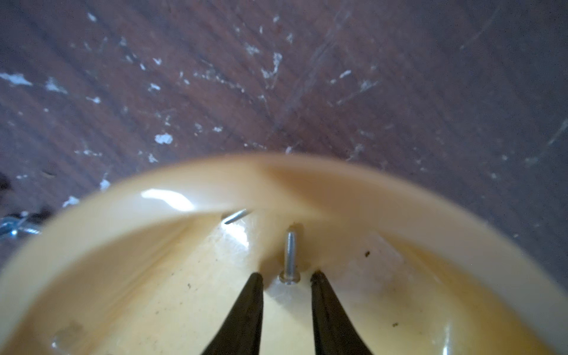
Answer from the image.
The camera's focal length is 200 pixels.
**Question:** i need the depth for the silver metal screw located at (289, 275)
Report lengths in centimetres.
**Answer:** 9.1 cm.

